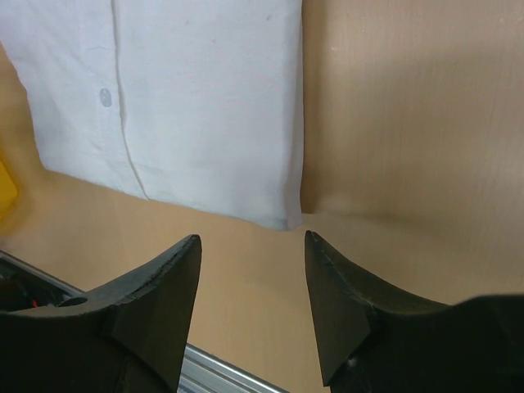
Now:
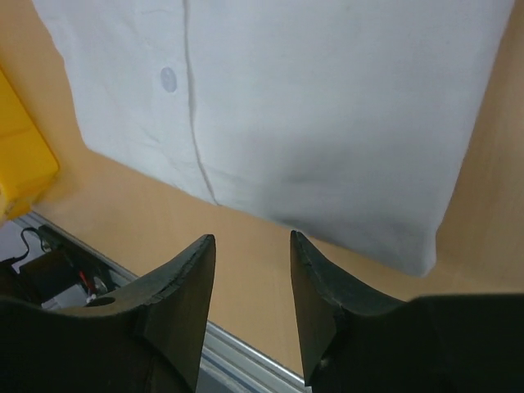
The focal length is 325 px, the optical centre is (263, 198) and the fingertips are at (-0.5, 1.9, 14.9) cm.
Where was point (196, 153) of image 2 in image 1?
[127, 154]
